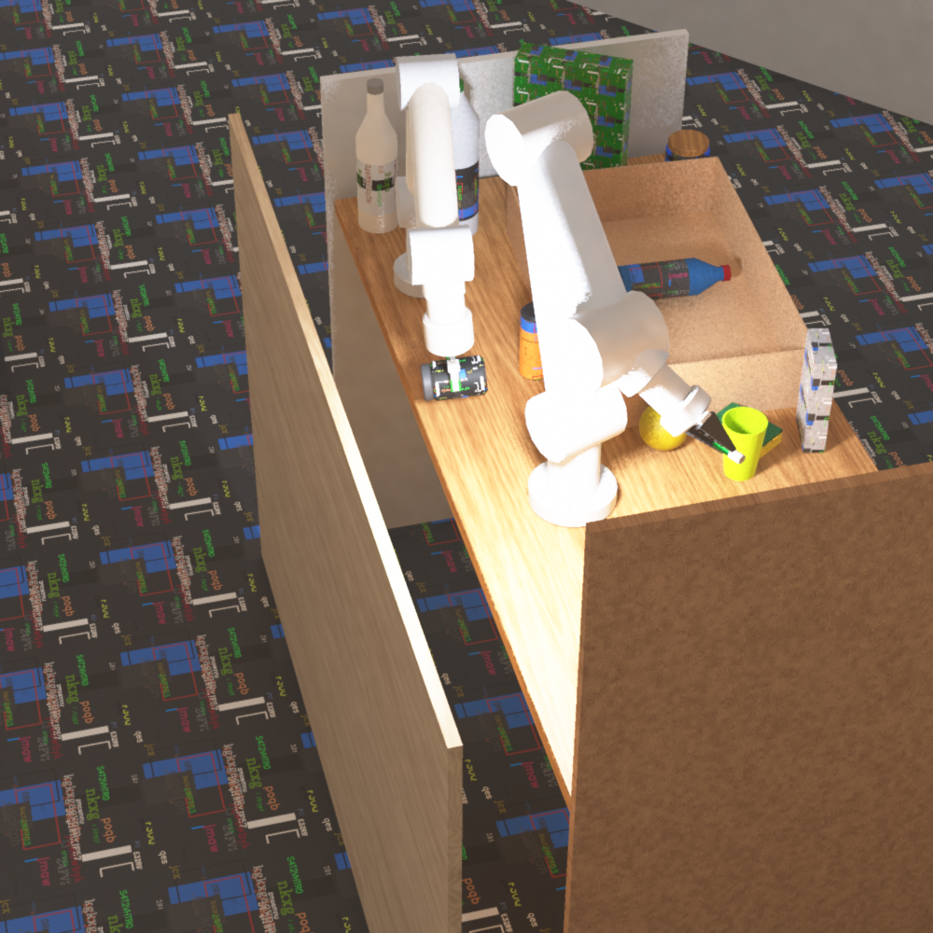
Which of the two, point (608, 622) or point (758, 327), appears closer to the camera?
point (608, 622)

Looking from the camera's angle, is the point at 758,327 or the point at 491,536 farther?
the point at 758,327

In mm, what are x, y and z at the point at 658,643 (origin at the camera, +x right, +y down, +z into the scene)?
(247, 227, 2824)

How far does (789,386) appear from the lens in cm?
368.9

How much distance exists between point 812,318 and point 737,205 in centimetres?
145.6

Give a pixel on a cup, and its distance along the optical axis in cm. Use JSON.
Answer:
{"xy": [745, 439], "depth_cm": 350.6}

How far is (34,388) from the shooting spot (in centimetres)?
517.2

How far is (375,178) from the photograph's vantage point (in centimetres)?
403.0

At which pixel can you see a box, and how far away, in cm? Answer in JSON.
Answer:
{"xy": [815, 390], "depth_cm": 354.2}

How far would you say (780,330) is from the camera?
12.547 feet

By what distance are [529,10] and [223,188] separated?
127.7cm

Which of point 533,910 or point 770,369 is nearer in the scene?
point 770,369

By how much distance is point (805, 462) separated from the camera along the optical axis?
142.20 inches

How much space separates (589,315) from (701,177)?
1.170m

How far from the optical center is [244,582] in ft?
15.328

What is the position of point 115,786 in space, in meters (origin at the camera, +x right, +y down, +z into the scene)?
(-0.678, 0.618, 4.236)

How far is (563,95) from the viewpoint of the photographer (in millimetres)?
3199

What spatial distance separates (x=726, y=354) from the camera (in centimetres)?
382.8

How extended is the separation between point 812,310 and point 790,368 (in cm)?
180.2
